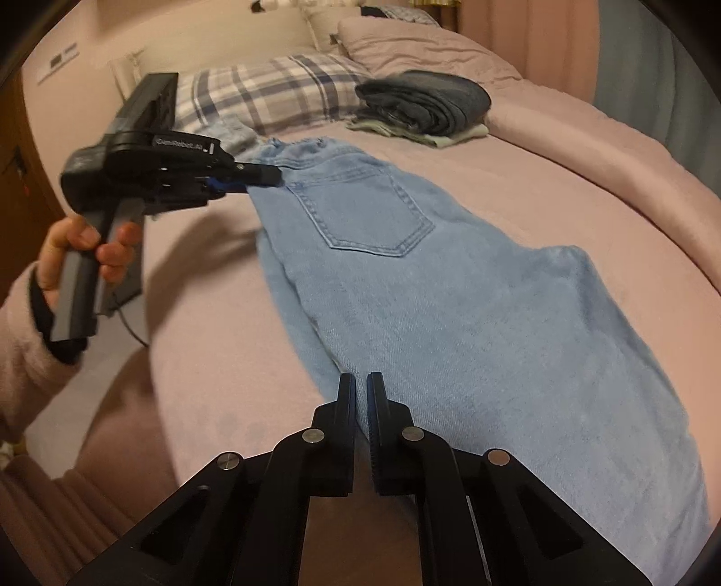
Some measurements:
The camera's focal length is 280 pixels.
- d_depth(the spot at [224, 349], the spot at [545, 363]): 24 mm
- the spot at [485, 321] depth value: 149 mm
- Distance (the spot at [268, 295], the spot at [347, 69]): 686 mm
